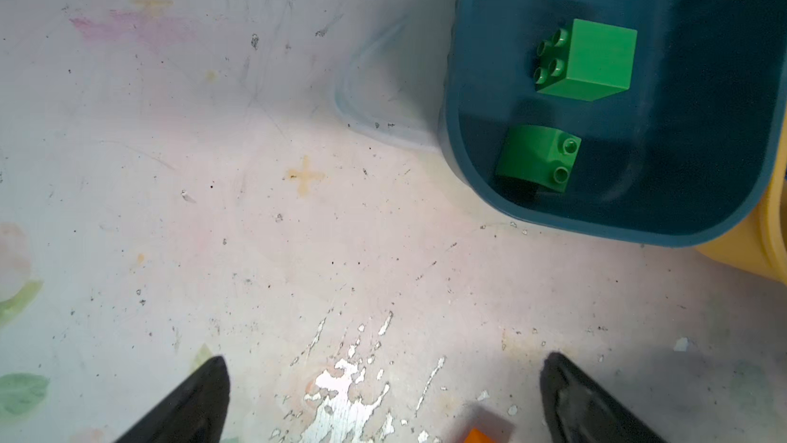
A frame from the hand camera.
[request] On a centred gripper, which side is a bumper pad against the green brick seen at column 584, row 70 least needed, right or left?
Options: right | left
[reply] left
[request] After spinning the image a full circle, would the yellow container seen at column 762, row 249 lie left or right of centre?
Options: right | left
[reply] right
